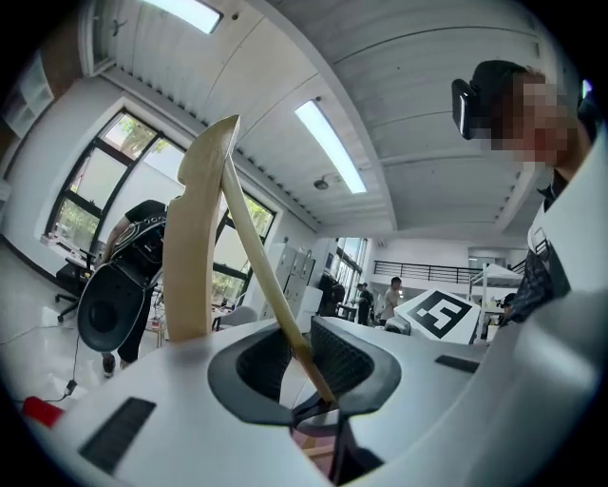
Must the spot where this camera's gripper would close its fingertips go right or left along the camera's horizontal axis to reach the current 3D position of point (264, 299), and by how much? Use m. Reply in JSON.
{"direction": "left", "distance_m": 0.643}

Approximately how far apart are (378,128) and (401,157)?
0.398 m

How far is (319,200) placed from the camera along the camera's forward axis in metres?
2.795

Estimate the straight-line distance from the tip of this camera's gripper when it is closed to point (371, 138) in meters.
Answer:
1.903

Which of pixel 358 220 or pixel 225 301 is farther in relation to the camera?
pixel 358 220

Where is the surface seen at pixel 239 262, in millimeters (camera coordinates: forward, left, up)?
(2701, 1252, -372)

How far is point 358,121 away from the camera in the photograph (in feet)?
3.375

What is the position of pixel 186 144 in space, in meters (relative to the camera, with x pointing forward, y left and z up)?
(1.618, 1.839, 1.587)

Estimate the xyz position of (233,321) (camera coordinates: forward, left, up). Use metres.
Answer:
(1.474, 0.821, -0.916)

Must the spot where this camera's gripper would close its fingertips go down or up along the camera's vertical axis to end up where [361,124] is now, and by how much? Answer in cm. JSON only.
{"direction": "up", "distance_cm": 116.5}

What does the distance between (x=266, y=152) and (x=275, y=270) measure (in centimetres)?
190.9

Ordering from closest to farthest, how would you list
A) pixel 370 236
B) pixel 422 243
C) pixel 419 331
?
pixel 419 331, pixel 370 236, pixel 422 243

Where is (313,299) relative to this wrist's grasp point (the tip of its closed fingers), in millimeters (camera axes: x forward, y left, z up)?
(2900, -231, -1145)

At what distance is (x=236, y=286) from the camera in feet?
8.768

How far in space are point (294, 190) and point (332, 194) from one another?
737 millimetres

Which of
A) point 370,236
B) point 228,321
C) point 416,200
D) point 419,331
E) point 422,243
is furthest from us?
point 422,243

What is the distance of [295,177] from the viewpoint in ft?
7.774

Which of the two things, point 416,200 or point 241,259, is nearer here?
point 416,200

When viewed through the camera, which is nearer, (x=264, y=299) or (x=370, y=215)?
(x=264, y=299)

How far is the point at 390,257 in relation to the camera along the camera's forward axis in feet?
15.065

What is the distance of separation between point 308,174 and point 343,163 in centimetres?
94.0

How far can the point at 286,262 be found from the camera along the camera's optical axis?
8.288 feet

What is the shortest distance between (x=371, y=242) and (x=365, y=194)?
9.913 ft

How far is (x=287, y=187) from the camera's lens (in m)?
2.713

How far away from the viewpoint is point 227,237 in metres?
2.476

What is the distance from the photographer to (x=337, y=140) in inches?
45.55

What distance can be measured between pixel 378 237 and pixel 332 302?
6.173 feet
